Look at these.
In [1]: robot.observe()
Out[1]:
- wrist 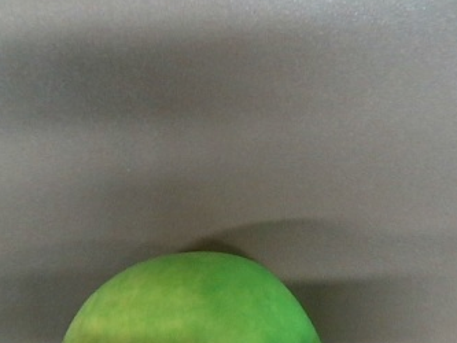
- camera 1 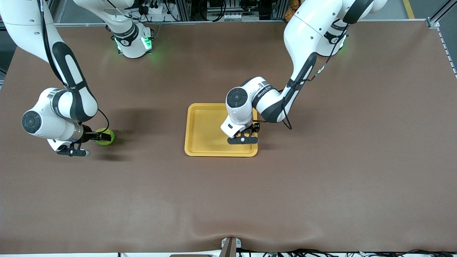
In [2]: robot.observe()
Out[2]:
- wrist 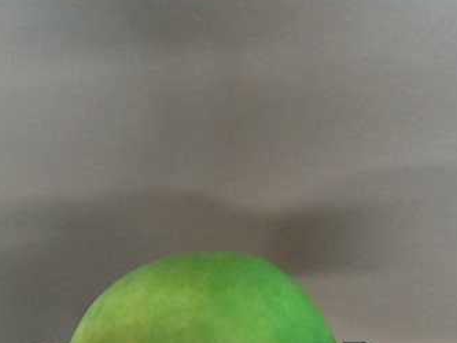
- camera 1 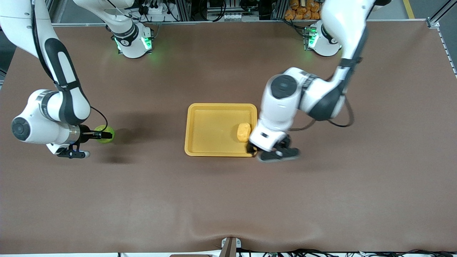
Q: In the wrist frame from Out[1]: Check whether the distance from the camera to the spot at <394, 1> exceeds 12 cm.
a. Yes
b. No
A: a
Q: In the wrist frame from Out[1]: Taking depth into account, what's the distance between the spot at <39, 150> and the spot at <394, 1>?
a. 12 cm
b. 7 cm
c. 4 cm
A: a
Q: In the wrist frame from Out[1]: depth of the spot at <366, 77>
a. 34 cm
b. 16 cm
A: b
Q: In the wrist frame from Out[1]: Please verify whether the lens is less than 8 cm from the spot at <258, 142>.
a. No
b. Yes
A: a
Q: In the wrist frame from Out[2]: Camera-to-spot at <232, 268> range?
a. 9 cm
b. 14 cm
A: b
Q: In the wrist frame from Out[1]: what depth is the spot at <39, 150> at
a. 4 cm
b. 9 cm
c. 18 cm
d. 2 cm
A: c
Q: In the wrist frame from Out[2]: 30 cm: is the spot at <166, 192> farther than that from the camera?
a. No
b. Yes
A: a
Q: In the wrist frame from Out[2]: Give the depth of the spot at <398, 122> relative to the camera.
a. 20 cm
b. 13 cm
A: a
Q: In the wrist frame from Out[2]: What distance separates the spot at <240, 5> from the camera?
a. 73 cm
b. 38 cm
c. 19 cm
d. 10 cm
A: c
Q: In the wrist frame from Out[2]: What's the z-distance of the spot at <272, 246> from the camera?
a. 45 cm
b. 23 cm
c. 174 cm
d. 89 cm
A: b
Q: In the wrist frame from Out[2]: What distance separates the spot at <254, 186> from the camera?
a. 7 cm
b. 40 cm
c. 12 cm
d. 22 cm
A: d
